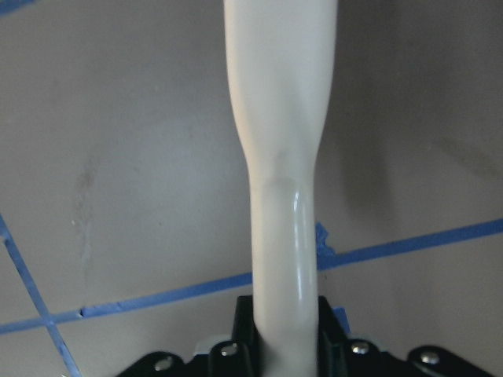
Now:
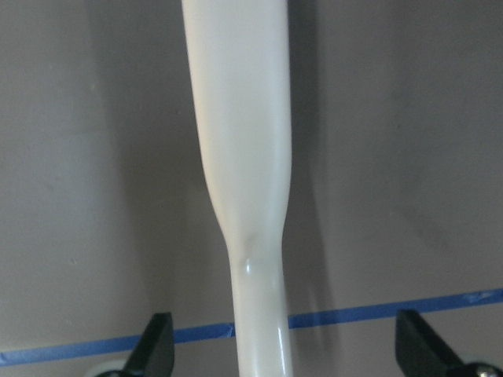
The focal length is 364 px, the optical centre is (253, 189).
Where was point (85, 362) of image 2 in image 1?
[181, 306]
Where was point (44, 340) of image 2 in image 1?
[148, 289]
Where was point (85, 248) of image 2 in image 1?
[168, 211]
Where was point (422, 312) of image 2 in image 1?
[478, 237]
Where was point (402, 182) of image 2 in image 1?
[435, 115]
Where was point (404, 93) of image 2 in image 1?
[424, 30]
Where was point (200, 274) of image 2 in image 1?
hidden
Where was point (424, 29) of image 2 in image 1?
out of view
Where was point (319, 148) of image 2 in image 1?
[350, 96]
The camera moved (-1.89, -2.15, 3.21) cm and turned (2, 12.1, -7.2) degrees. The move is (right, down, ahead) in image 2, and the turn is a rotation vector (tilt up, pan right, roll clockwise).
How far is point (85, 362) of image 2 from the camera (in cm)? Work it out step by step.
Same point in image 1: (181, 306)
Lens distortion: small
Corrected for the turn = (181, 306) rotated by (-2, -12.1, 7.2) degrees = (78, 313)
Disparity in y = 313 - 362 = -49 px
Pixels from centre = 313 - 189 = 124 px
Depth = (focal length * move down - pixels from centre * move ahead) / disparity = (364 * (-2.15) - 124 * 3.21) / (-49) = (-782.6 - 398.04) / (-49) = -1180.64 / (-49) = 24.1 cm
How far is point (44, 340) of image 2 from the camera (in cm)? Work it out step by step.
Same point in image 1: (148, 289)
Lens distortion: small
Corrected for the turn = (148, 289) rotated by (-2, -12.1, 7.2) degrees = (42, 292)
Disparity in y = 292 - 340 = -48 px
Pixels from centre = 292 - 189 = 103 px
Depth = (focal length * move down - pixels from centre * move ahead) / disparity = (364 * (-2.15) - 103 * 3.21) / (-48) = (-782.6 - 330.63) / (-48) = -1113.23 / (-48) = 23.2 cm
